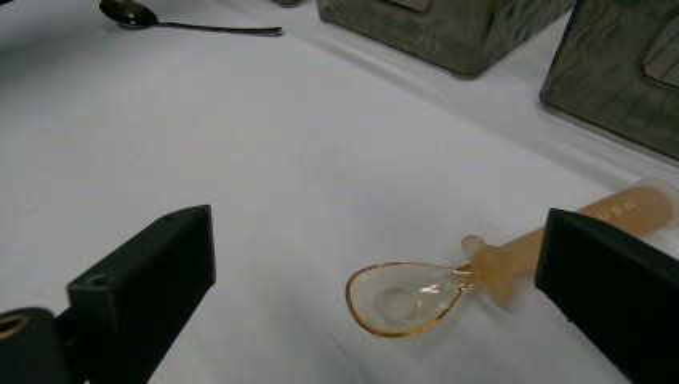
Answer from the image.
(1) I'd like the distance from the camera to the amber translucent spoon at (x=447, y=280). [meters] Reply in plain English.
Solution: 0.128 meters from the camera.
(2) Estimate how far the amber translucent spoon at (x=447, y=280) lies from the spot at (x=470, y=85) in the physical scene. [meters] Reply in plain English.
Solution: I get 0.129 meters.
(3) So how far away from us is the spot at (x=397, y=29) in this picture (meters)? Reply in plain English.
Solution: I'd estimate 0.226 meters.
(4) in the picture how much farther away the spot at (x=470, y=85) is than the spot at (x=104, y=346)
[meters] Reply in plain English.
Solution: The gap is 0.153 meters.
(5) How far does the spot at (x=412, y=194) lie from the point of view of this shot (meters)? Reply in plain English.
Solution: Its depth is about 0.160 meters.
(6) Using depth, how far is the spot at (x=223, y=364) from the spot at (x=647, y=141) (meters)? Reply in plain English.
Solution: Around 0.204 meters, point to point.
